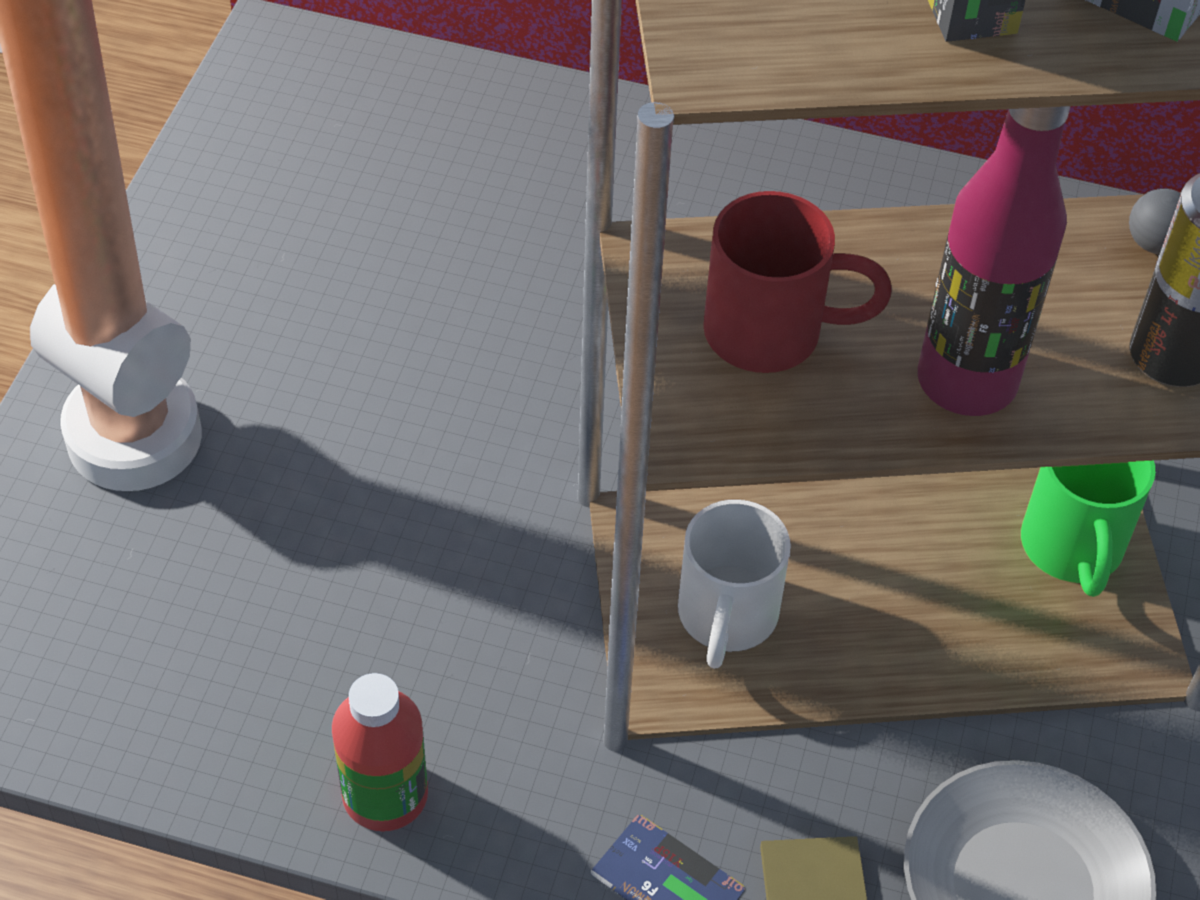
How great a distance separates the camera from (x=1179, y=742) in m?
1.431

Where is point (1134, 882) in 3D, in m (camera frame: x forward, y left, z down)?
(1.348, -0.341, 0.276)

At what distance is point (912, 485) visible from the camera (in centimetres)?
154.6

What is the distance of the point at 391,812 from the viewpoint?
1.357m

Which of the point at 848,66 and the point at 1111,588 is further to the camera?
the point at 1111,588

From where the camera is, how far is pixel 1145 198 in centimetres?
128.3

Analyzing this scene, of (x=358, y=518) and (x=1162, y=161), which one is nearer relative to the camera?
(x=358, y=518)

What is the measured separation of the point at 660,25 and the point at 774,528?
1.687 ft

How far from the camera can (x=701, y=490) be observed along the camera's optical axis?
1.538 meters

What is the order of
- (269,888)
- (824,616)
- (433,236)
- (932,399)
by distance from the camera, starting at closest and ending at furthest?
(932,399) < (824,616) < (433,236) < (269,888)

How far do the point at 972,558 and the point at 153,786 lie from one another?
1.933 feet

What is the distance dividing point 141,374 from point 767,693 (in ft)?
1.573

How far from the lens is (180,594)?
148.1 cm

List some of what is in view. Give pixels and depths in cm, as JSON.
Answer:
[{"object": "card", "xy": [661, 868], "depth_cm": 136.4}]

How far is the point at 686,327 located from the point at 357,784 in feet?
1.170

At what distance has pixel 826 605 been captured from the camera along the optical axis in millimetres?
1481

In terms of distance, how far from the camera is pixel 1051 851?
4.512 ft

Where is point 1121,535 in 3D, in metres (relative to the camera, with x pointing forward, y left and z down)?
(1.459, -0.360, 0.059)
